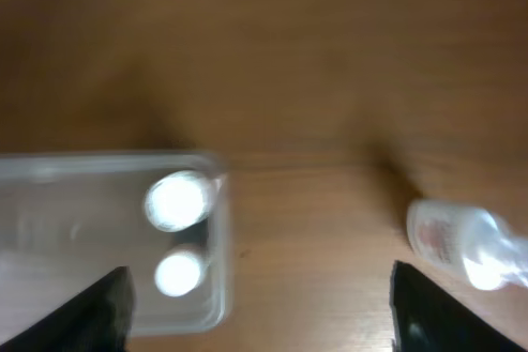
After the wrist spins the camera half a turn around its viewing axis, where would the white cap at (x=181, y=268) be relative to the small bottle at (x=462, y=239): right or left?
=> right
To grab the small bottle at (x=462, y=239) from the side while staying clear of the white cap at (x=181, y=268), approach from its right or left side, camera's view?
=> right
